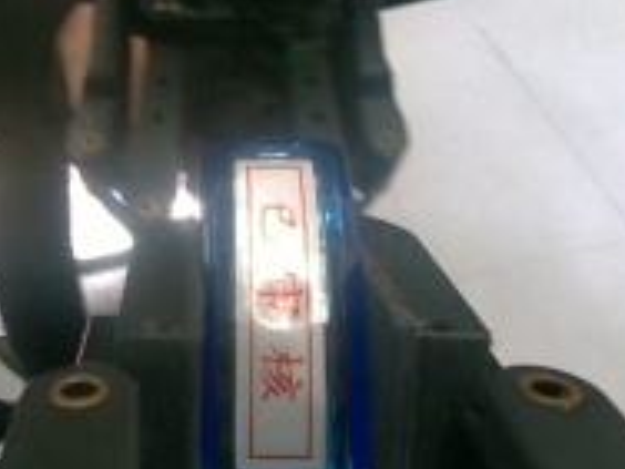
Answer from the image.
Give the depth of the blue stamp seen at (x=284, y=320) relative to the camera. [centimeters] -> Roughly 9.2 centimeters from the viewpoint.
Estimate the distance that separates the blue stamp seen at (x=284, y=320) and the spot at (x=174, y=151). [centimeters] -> That's roughly 8.8 centimeters.
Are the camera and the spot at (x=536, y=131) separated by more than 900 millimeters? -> no
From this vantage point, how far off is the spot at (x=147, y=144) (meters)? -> Maybe 0.168 meters.
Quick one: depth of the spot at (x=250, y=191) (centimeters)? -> 9.9 centimeters, roughly.
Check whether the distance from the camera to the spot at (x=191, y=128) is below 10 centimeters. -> no
